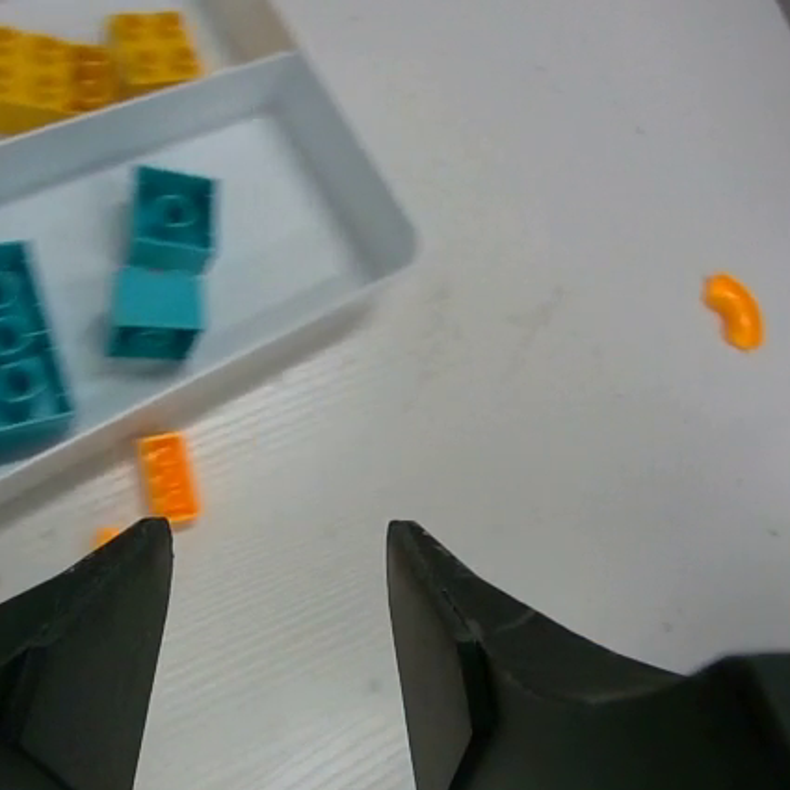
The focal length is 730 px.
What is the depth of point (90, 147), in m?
0.270
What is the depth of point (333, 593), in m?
0.280
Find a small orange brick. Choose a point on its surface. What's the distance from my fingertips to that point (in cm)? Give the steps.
Where the fingertips would meet: pixel (287, 535), depth ≈ 14.9 cm
Small orange brick: pixel (166, 474), depth ≈ 26.0 cm
Forward = object depth - fingertip depth = 26.0 - 14.9 = 11.1 cm
Right of the fingertips ≈ -4.8 cm
Down from the fingertips ≈ -1.0 cm
Straight-line distance = √(forward² + right² + down²) = √(11.1² + (-4.8)² + (-1.0)²) = 12.1 cm
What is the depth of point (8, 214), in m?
0.267
